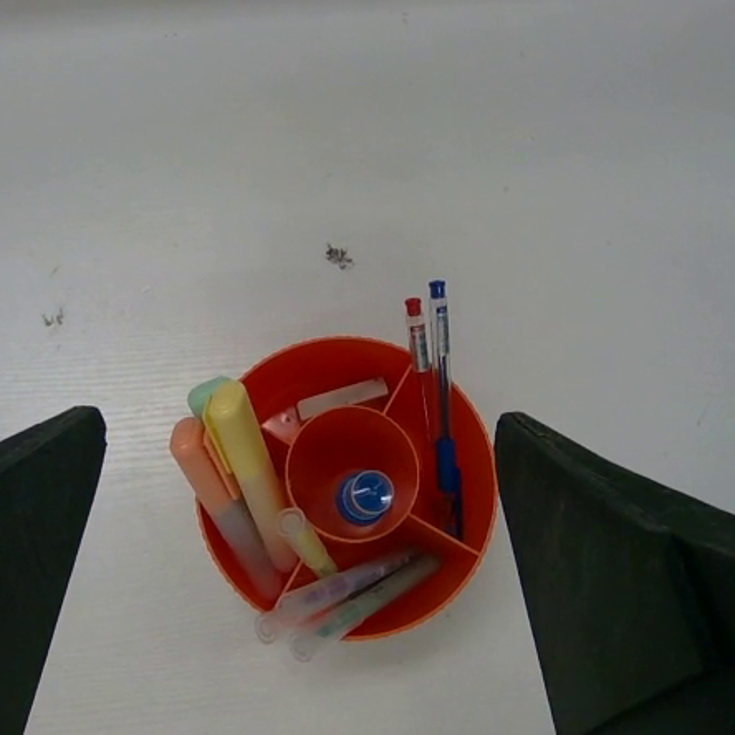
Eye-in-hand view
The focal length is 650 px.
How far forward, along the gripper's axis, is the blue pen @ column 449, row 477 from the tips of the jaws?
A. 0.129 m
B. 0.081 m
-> B
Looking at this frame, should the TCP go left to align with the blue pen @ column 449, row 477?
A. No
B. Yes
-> A
